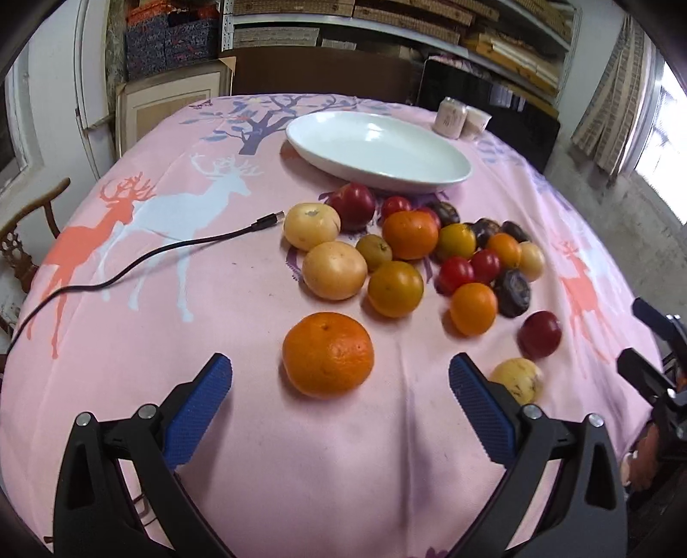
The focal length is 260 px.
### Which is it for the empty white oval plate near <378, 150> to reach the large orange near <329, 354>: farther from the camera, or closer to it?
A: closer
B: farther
A

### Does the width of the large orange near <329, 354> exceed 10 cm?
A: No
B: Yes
A

